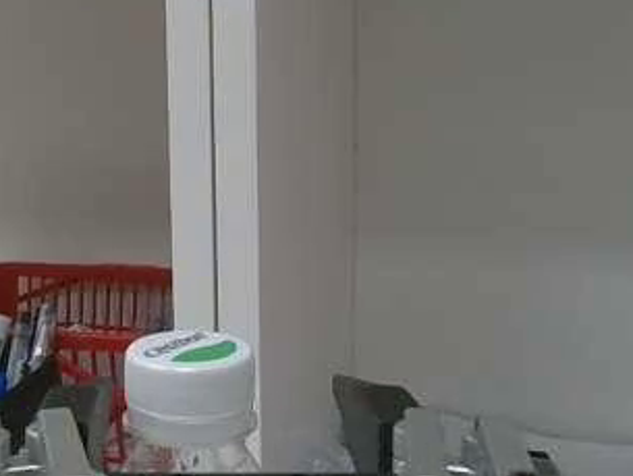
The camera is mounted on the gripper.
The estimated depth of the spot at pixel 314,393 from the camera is 45 centimetres.
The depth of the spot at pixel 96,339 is 42 centimetres.
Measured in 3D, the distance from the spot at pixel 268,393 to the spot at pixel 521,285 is 25 centimetres.
